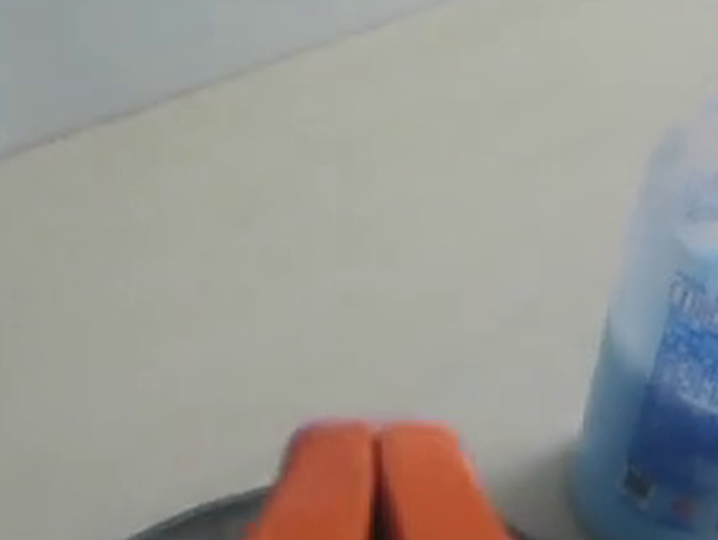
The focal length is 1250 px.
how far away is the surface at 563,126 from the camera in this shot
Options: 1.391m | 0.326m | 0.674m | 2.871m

0.674m

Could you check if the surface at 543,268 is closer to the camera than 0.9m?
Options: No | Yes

Yes

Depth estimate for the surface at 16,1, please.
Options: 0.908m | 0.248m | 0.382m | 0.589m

0.589m

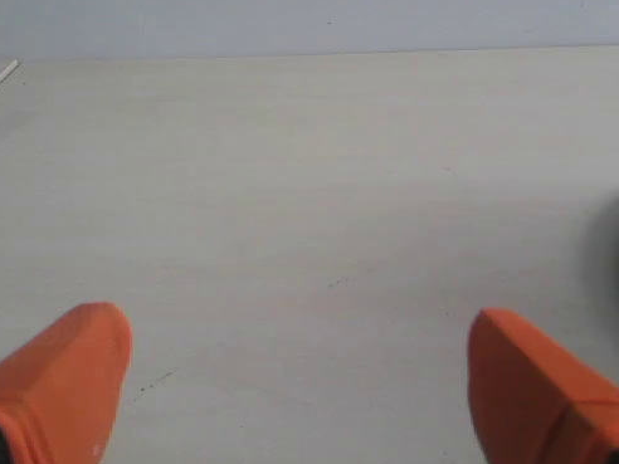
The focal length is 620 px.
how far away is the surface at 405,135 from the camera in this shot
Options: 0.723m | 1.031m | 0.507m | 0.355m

0.507m

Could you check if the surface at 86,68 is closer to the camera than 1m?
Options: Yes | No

Yes

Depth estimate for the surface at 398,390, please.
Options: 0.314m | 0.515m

0.314m

